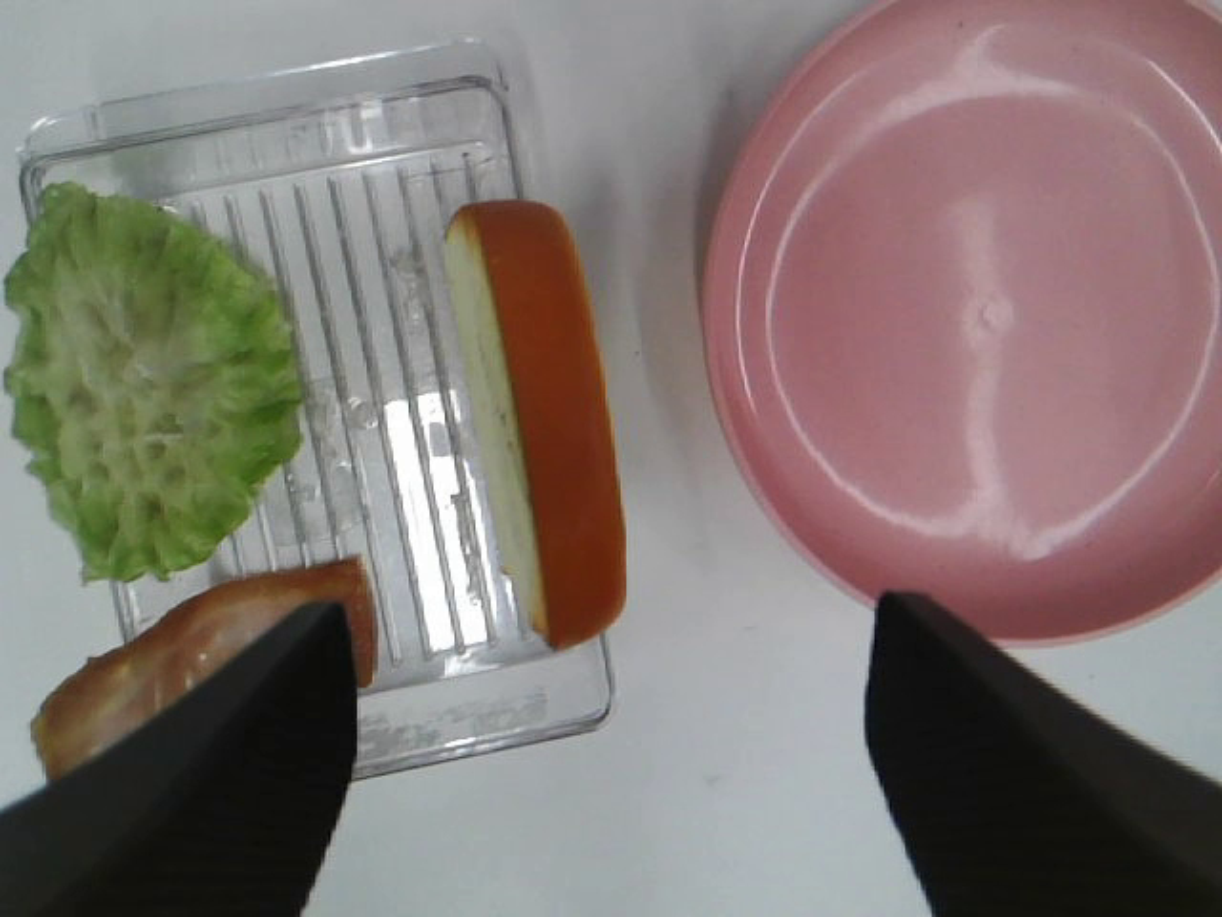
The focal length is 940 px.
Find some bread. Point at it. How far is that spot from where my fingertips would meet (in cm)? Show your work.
Where the fingertips would meet: pixel (606, 664), depth ≈ 12.1 cm
Bread: pixel (545, 419), depth ≈ 17.9 cm
Ahead = object depth - fingertip depth = 17.9 - 12.1 = 5.8 cm
Right of the fingertips ≈ -1.2 cm
Down from the fingertips ≈ -3.1 cm
Total distance = sqrt(ahead^2 + right^2 + down^2) = sqrt(5.8^2 + (-1.2)^2 + (-3.1)^2) = 6.7 cm
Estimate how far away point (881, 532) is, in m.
0.320
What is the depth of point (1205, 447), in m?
0.323
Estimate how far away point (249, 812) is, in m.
0.089
